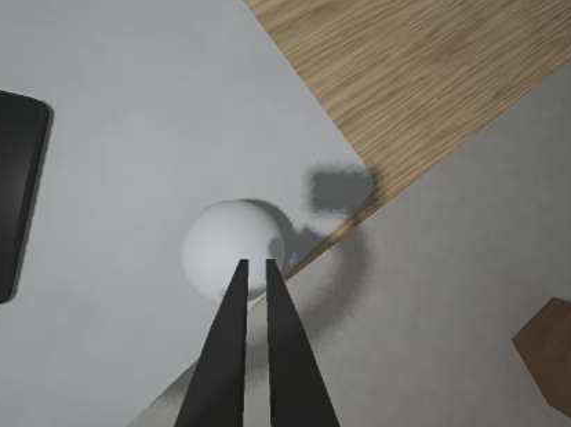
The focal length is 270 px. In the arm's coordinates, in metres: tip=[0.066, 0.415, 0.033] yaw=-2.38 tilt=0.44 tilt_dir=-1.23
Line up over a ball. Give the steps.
Ball: at (228, 244)
Going straight down, the gripper lands at: (243, 244)
Error right in the picture ≈ -0.008 m
Error up in the picture ≈ 0.001 m
Picture right, in the arm's axes = (cos(yaw), sin(yaw)) = (cos(-2.38), sin(-2.38)) = (-0.724, -0.690)
Picture up, in the arm's axes = (-sin(yaw), cos(yaw)) = (0.690, -0.724)
Move = error right * picture right + error up * picture up = -0.008 * (-0.724, -0.690) + 0.001 * (0.690, -0.724) = (0.006, 0.005) m
New position = tip + move = (0.066, 0.415) + (0.006, 0.005) = (0.072, 0.420) m
Length of the move = sqrt(0.006^2 + 0.005^2) = 0.008 m
Lined up already (within 0.02 m)? 0.008 < 0.02, so yes
